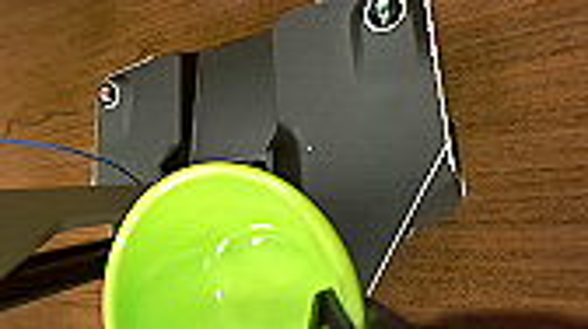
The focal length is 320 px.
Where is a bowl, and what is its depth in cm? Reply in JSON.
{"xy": [229, 253], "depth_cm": 16.6}
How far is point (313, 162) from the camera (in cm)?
44.6
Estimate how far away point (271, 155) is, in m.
0.434
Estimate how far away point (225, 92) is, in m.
0.576
